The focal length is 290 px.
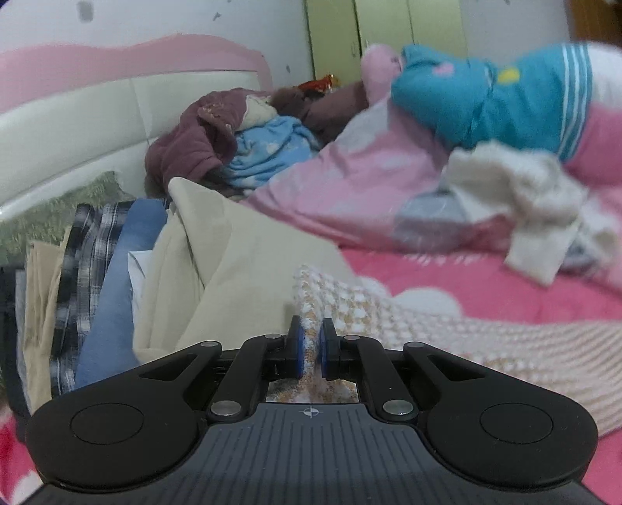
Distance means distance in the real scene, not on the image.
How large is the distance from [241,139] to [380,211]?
0.435 m

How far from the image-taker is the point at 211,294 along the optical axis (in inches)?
7.16

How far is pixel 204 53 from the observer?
771mm

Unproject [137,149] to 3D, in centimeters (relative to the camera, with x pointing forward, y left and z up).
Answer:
(57.9, 43.6, 25.8)

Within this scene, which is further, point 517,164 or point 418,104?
point 418,104

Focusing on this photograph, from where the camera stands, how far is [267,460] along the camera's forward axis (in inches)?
1.79

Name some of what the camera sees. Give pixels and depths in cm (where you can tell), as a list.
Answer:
- blue plush toy (505, 101): 40.8 cm
- checked sweater (446, 329)
- pink bedsheet (505, 287): 34.3 cm
- white headboard (78, 129)
- beige cloth (233, 263): 21.4 cm

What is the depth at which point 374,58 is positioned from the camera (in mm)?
600

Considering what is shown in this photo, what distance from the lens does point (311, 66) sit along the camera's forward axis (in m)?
1.630

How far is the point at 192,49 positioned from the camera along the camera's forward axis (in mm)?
718

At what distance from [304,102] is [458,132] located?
53.6 cm

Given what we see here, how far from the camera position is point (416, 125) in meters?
0.529

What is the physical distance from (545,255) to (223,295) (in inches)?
17.62

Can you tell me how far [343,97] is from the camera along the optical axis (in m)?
0.719

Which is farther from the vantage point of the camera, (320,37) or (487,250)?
(320,37)

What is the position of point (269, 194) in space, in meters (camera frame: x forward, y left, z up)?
(0.560, 0.088, 0.119)

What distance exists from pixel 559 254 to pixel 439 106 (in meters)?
0.354

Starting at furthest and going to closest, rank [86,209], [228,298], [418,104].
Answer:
[418,104] → [86,209] → [228,298]
